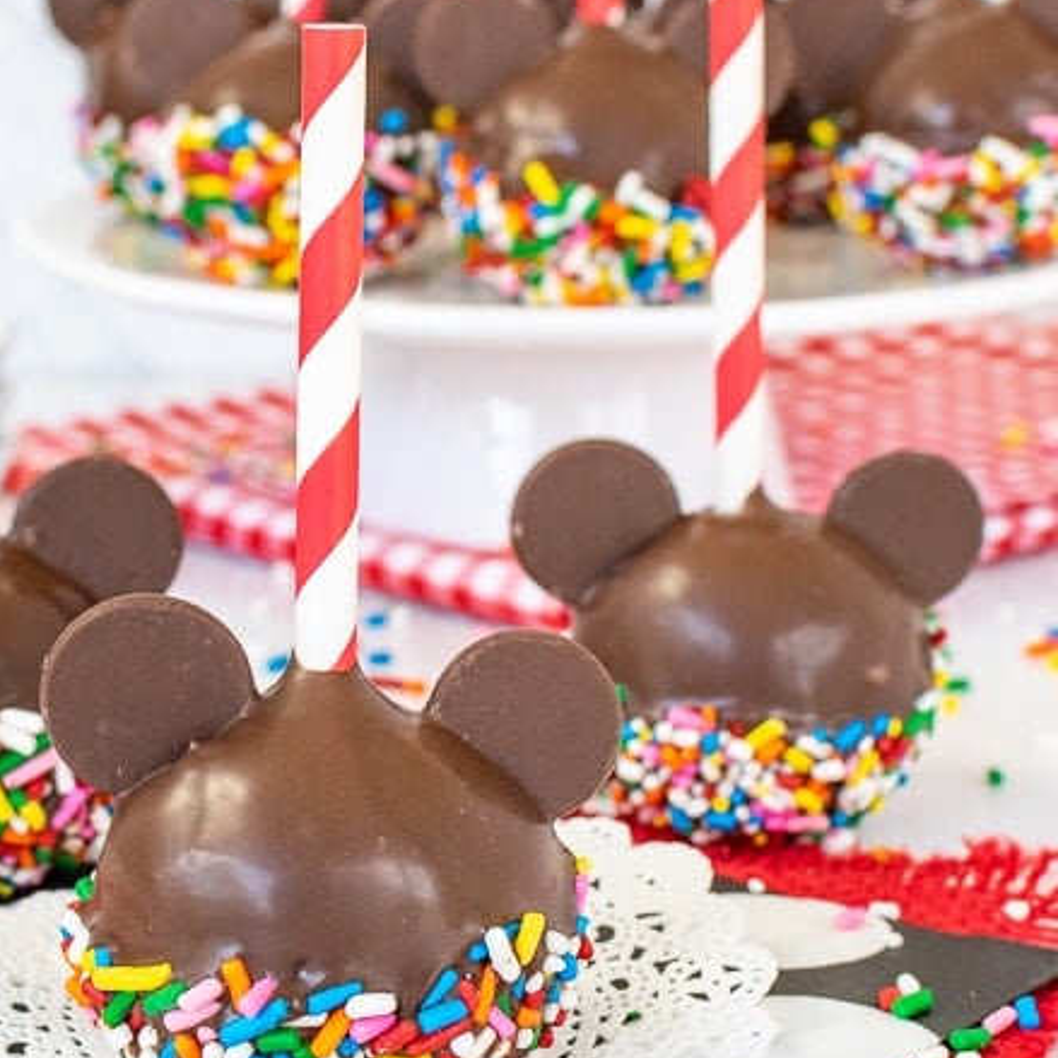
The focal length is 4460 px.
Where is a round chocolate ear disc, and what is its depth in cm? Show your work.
Position in the image: (140, 688)
Edges: (51, 736), (232, 635)
Apparent size = √((232 - 51)² + (736 - 635)²) = 207 px
Physical size ≈ 2.0 cm
Distance from the camera = focal length · physical size / apparent size = 4460 · 2.0 / 207 = 43.1 cm
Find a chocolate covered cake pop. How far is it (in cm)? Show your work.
Position in the image: (324, 873)
Edges: (54, 733), (569, 984)
Apparent size = √((569 - 54)² + (984 - 733)²) = 573 px
Physical size ≈ 5.4 cm
Distance from the camera = focal length · physical size / apparent size = 4460 · 5.4 / 573 = 42.0 cm
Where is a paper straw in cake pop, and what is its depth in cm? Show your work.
Position in the image: (328, 345)
Edges: (324, 668), (333, 22)
Apparent size = √((333 - 324)² + (668 - 22)²) = 646 px
Physical size ≈ 6.1 cm
Distance from the camera = focal length · physical size / apparent size = 4460 · 6.1 / 646 = 42.1 cm
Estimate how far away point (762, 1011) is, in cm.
45.1
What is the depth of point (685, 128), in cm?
56.9
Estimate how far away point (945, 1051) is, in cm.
44.5
